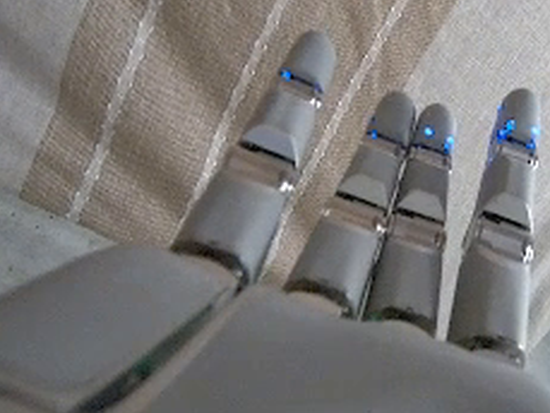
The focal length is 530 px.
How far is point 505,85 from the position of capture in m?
0.615

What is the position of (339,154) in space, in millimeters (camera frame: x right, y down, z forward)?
(81, -59, 678)

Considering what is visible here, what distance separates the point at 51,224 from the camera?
795mm

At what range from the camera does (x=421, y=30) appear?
595 millimetres

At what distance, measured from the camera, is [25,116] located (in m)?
0.702

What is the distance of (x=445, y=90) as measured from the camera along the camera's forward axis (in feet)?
2.051

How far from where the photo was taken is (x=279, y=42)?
621 millimetres

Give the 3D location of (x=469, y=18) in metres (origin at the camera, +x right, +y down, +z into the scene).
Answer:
(0.219, -0.204, 0.583)

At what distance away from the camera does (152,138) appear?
2.292 feet

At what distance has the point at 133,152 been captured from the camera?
0.712 metres

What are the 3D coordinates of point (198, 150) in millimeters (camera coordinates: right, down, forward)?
(-80, -62, 699)

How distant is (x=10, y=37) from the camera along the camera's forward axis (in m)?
0.656
